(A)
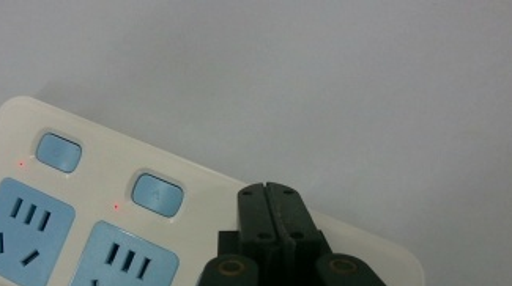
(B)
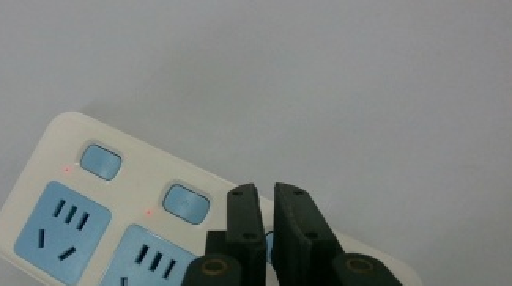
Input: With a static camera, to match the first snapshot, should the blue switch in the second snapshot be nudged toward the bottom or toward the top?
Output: toward the top
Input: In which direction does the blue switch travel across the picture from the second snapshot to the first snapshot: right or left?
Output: left
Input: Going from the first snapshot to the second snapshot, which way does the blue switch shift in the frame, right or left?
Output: right
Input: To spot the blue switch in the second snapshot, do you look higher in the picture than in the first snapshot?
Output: no
